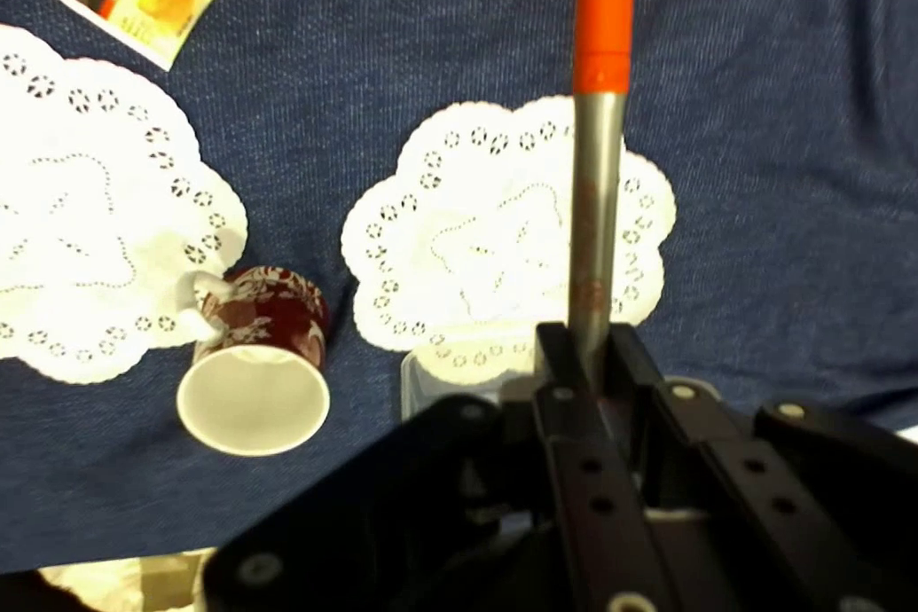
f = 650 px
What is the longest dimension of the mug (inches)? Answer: around 5.0 inches
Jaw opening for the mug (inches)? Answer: around 3.1 inches
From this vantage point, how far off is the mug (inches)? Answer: around 16.8 inches
